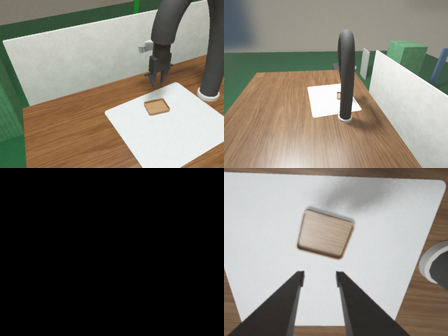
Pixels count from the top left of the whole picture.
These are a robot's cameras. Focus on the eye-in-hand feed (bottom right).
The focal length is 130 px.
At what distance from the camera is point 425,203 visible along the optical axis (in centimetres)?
24.6

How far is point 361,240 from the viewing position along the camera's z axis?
0.859 feet

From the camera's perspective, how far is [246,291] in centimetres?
28.1

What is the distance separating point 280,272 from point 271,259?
0.04 m

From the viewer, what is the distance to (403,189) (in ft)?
0.76

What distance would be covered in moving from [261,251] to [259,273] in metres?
0.05

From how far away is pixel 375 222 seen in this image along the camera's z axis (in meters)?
0.25

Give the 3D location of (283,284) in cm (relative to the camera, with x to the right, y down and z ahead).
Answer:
(-4.3, 2.7, 10.5)

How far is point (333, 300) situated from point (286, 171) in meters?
0.28

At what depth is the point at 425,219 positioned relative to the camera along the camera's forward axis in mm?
259

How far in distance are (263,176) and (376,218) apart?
199 millimetres

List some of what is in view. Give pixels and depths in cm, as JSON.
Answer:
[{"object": "tray", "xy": [324, 235], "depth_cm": 24.4}]

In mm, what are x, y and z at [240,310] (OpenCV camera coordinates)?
(-237, 145, 303)

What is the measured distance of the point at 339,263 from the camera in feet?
0.91

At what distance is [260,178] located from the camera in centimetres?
19.5
